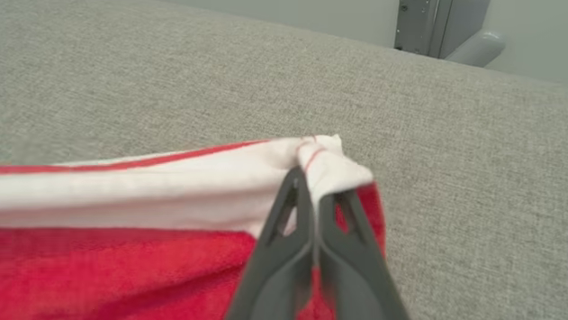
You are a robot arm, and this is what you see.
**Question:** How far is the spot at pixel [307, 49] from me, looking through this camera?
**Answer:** Roughly 22.7 cm.

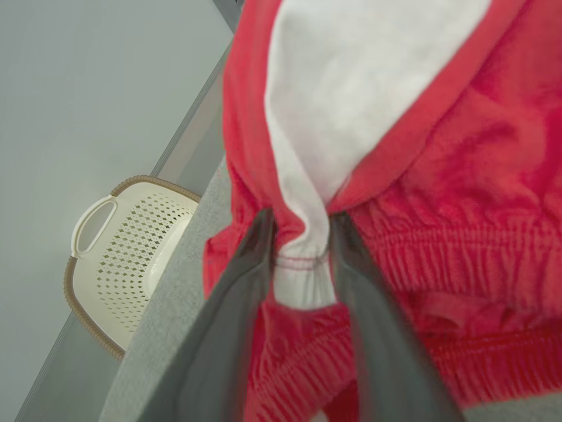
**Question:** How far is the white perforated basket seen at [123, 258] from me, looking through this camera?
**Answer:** Roughly 50.2 cm.

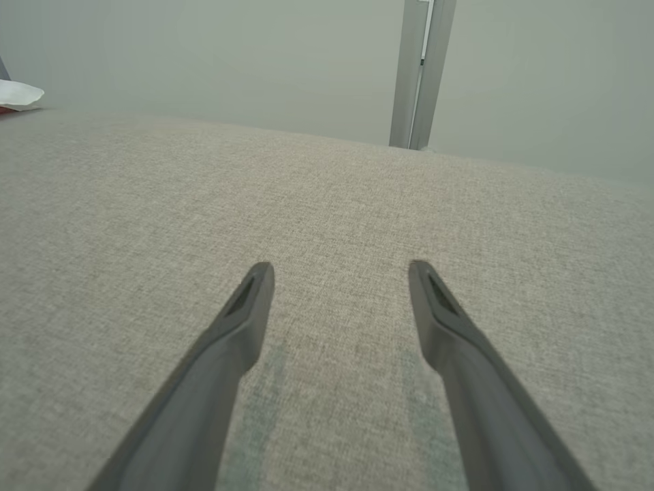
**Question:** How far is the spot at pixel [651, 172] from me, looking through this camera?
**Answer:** Roughly 47.8 cm.

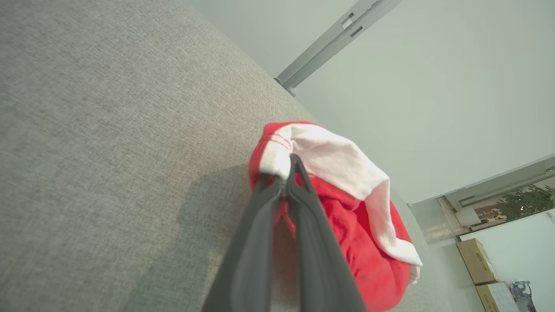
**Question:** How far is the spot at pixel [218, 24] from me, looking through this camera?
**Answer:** Roughly 50.7 cm.

